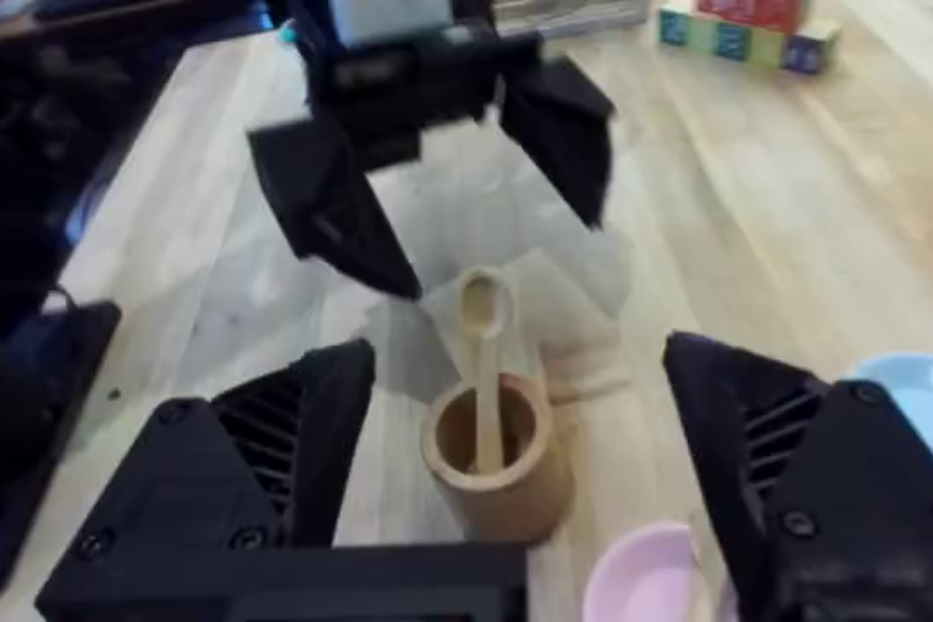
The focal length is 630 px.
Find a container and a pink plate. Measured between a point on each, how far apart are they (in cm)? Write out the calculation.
Container: pixel (512, 500), depth ≈ 26.1 cm
Pink plate: pixel (648, 579), depth ≈ 26.8 cm
Offset across the image ≈ 6.8 cm
Depth offset = 26.8 - 26.1 = 0.7 cm
Distance = sqrt(offset across the image^2 + depth offset^2) = sqrt(6.8^2 + 0.7^2) = 6.8 cm
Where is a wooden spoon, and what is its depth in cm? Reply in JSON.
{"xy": [486, 356], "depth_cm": 28.2}
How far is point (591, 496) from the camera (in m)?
0.30
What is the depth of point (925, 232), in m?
0.38
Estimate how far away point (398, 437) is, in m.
0.34
